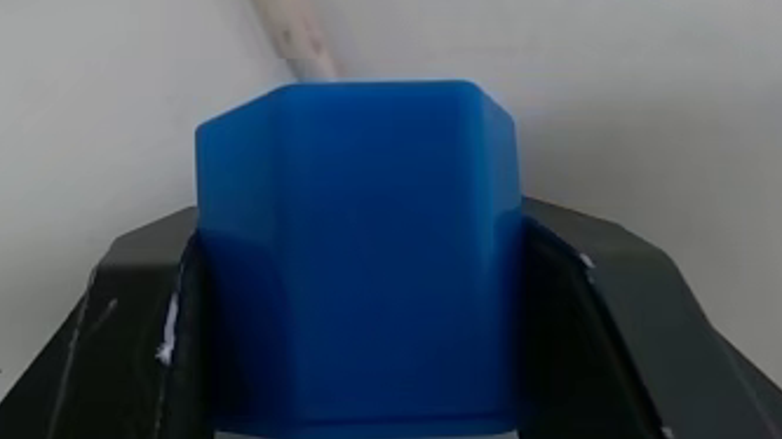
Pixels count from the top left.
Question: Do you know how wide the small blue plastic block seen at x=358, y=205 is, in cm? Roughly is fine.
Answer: 3 centimeters

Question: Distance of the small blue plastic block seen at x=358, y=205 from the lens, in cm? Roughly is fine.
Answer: 8 centimeters

